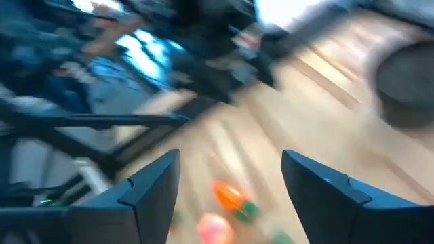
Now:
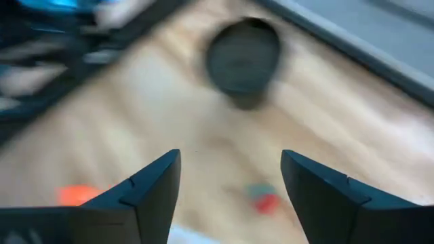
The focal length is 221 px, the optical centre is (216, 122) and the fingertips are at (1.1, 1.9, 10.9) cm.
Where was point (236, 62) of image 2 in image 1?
[411, 76]
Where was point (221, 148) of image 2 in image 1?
[375, 164]
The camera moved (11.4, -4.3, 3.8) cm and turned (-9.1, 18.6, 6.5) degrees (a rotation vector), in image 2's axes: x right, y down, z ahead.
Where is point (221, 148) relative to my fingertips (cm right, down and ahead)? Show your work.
Match in image 1: (375, 164)
Lens distortion: small
Corrected for the turn = (375, 164) rotated by (9.1, -18.6, -6.5) degrees = (284, 113)
Parallax in x = 284 - 221 = 63 px
Pixels from centre = 284 - 216 = 68 px
Depth = (focal length × move right - pixels from centre × move ahead) / parallax = (221 × 11.4 - 68 × 3.8) / 63 = (2519.4 - 258.4) / 63 = 2261 / 63 = 35.9 cm
Right of the camera = (x - centre x) × depth / focal length = (221 - 216) × 35.9 / 221 = 0.8 cm
Down from the camera = (y - centre y) × depth / focal length = (148 - 122) × 35.9 / 221 = 4.2 cm
From the fingertips = (right, down, depth) - fingertips = (0.8, 4.2, 35.9) - (1.1, 1.9, 10.9) = (-0.3, 2.3, 25.0) cm
If I closed now, would that point be between the fingertips? no
